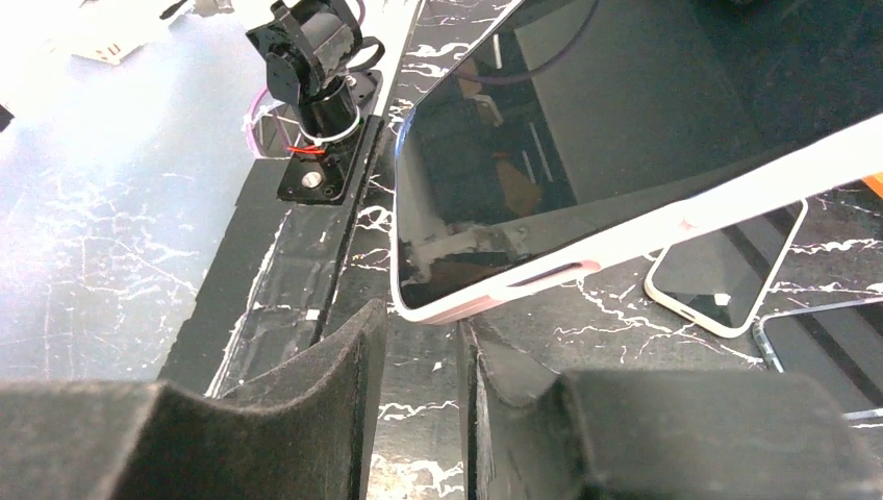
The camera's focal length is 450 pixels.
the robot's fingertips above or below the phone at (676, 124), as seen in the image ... Below.
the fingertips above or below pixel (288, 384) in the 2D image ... Above.
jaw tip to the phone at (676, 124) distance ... 9.9 centimetres.
